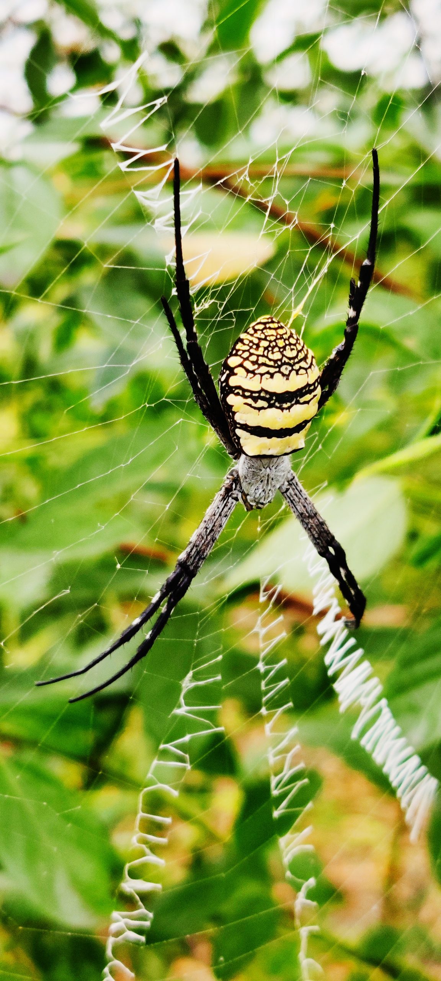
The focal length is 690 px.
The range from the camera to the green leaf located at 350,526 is 117 mm.
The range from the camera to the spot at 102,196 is 116 mm.
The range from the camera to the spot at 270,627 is 167 mm.
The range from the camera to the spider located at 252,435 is 94 mm.
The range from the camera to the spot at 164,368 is 110 mm.
